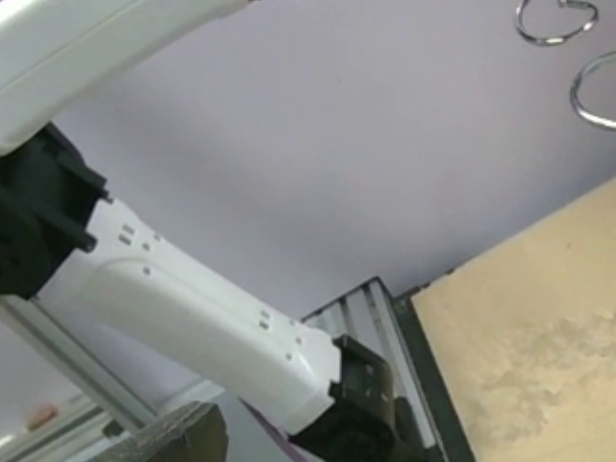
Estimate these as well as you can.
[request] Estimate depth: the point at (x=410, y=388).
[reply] 75.9 centimeters
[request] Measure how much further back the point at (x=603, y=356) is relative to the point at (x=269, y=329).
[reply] 10.0 centimeters
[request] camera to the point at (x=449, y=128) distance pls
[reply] 83.3 centimeters
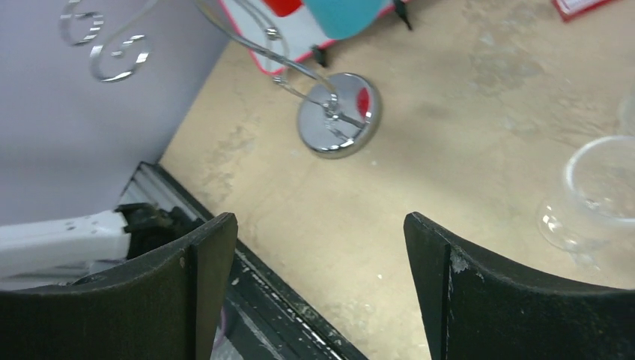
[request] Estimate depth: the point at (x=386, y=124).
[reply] 49.9 centimeters
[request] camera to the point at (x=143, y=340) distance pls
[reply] 7.2 centimeters
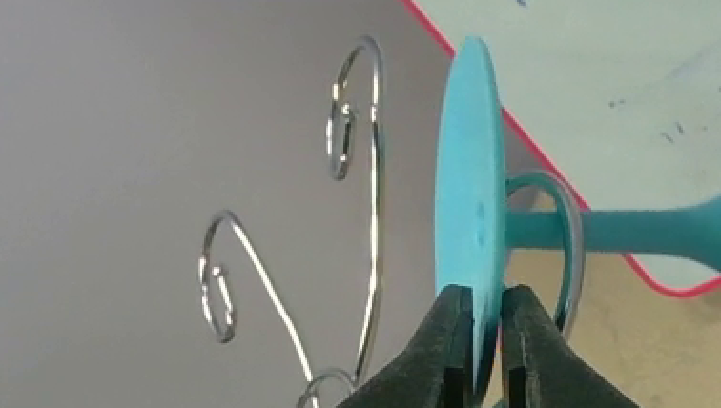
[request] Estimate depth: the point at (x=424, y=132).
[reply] 70.5 centimeters
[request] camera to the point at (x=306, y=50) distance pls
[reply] 64.9 centimeters
